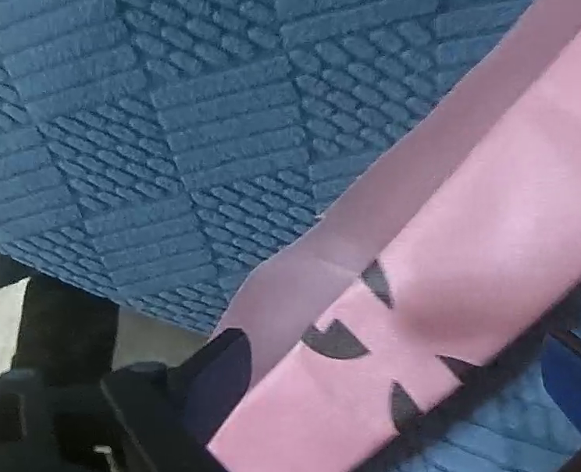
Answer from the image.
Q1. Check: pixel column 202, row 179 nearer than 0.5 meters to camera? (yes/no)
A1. Yes.

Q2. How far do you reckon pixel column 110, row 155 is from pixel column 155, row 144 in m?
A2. Around 0.025 meters.

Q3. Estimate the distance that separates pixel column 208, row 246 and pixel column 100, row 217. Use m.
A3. About 0.061 meters, straight-line.

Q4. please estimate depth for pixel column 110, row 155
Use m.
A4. Estimated at 0.262 meters.

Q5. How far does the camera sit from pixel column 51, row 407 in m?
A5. Approximately 0.079 meters.

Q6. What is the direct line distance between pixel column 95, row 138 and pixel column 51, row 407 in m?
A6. I'd say 0.196 meters.

